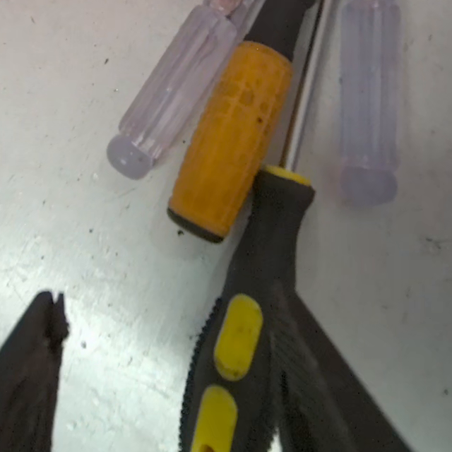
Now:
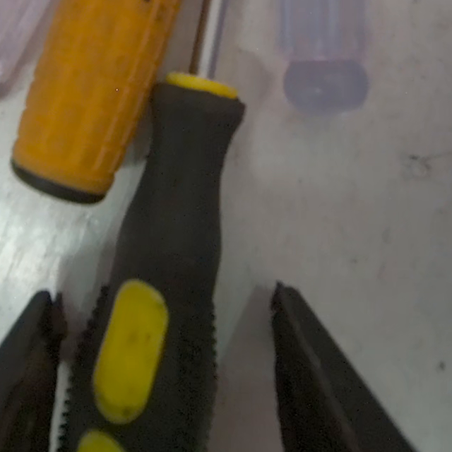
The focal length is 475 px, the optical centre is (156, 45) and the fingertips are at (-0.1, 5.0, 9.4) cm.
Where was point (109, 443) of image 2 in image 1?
[224, 392]
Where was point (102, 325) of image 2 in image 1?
[219, 322]
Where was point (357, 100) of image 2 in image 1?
[389, 197]
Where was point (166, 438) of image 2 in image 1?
[260, 394]
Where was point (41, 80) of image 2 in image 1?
[191, 163]
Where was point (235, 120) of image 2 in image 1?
[308, 200]
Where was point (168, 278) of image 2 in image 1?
[263, 295]
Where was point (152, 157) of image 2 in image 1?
[252, 218]
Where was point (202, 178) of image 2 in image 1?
[286, 235]
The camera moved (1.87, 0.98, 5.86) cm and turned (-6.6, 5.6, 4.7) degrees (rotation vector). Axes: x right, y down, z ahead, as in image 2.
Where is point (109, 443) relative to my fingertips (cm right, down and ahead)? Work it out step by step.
Same point in image 1: (224, 392)
Lens distortion: small
With the camera's turn undone = (224, 392) rotated by (6.6, -5.6, -4.7) degrees = (198, 307)
Shift in y = 307 - 443 = -136 px
Pixels from centre = 307 - 45 = 262 px
Depth = (focal length × move down - pixels from centre × move ahead) / shift = (475 × 0.98 - 262 × 5.86) / (-136) = (465.5 - 1535.32) / (-136) = -1069.82 / (-136) = 7.9 cm
Right of the camera ≈ -0.8 cm
Down from the camera ≈ 6.2 cm
From the fingertips = (right, down, depth) - fingertips = (-0.8, 6.2, 7.9) - (-0.1, 5.0, 9.4) = (-0.7, 1.2, -1.5) cm
Is that point where the fingertips would close? yes
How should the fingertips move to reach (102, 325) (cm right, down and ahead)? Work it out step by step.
Same point in image 1: (219, 322)
Lens distortion: small
With the camera's turn undone = (219, 322) rotated by (6.6, -5.6, -4.7) degrees = (189, 247)
Shift in x = 189 - 102 = 87 px
Pixels from centre = 189 - 156 = 33 px
Depth = (focal length × move right - pixels from centre × move ahead) / shift = (475 × 1.87 - 33 × 5.86) / 87 = (888.25 - 193.38) / 87 = 694.87 / 87 = 8.0 cm
Right of the camera ≈ -0.9 cm
Down from the camera ≈ 4.4 cm
From the fingertips = (right, down, depth) - fingertips = (-0.9, 4.4, 8.0) - (-0.1, 5.0, 9.4) = (-0.8, -0.6, -1.4) cm
Is that point where the fingertips would close? maybe
